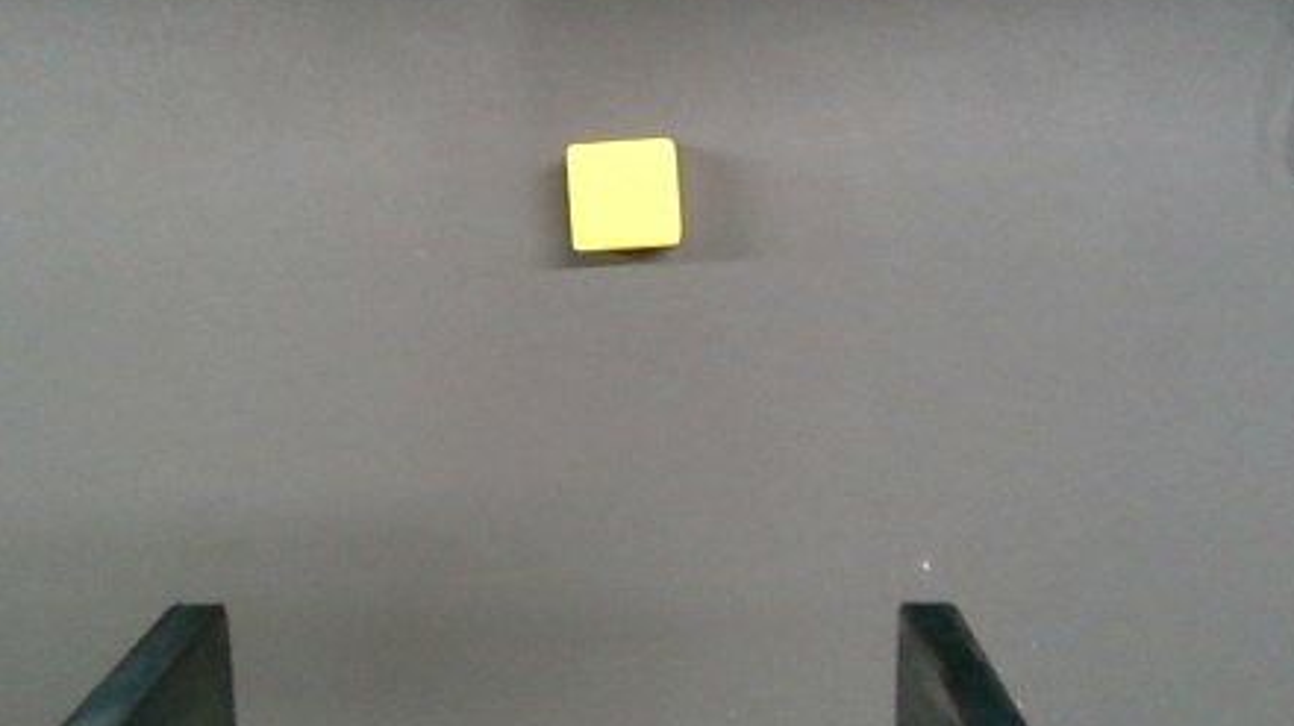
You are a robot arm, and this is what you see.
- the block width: 5.4 cm
